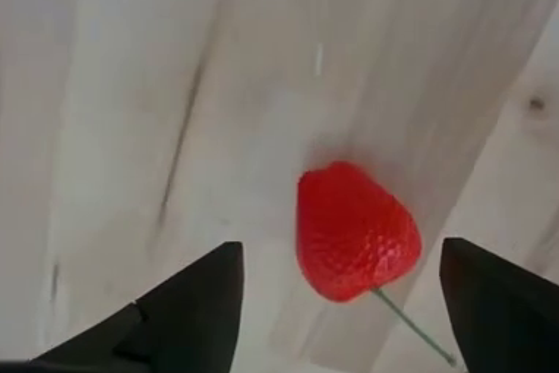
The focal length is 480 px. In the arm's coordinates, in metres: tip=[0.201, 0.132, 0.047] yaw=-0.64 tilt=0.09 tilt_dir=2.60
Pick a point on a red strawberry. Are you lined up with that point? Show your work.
Red strawberry: pixel (357, 230)
Where the gripper would land: (354, 216)
Offset right in the image ≈ 0.000 m
Offset up in the image ≈ -0.004 m
Image right, in the arm's axes = (cos(yaw), sin(yaw)) = (cos(-0.64), sin(-0.64)) = (0.802, -0.597)
Image up, in the arm's axes = (-sin(yaw), cos(yaw)) = (0.597, 0.802)
Move = offset right × image right + offset up × image up = 0.000 × (0.802, -0.597) + (-0.004) × (0.597, 0.802) = (-0.002, -0.003) m
New position = tip + move = (0.201, 0.132) + (-0.002, -0.003) = (0.199, 0.129) m
Length of the move = √((-0.002)² + (-0.003)²) = 0.004 m
Lined up (within 0.02 m)? 0.004 < 0.02, so yes
